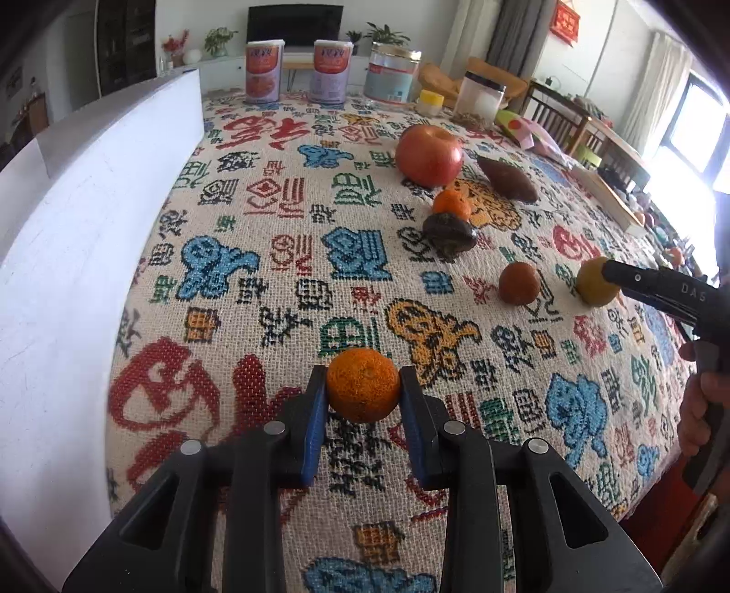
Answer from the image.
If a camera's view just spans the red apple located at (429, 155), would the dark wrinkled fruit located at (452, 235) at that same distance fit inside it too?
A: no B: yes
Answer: B
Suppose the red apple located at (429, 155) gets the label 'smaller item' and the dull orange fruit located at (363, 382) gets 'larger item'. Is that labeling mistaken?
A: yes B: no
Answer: A
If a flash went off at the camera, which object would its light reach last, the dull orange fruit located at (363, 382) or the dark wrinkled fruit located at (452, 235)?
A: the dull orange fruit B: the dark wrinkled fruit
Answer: B
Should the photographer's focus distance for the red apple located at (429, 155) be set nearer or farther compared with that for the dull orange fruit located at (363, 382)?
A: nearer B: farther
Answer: B
